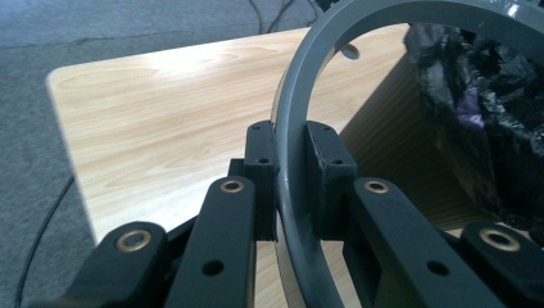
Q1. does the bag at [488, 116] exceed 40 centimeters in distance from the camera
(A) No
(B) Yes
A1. A

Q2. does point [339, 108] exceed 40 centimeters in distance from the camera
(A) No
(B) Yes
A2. B

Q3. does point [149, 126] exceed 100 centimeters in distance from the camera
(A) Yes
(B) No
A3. B

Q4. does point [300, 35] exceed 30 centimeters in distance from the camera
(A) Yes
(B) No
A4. A

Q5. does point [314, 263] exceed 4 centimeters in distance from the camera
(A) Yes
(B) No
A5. A

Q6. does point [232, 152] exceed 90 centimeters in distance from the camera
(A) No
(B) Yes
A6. A

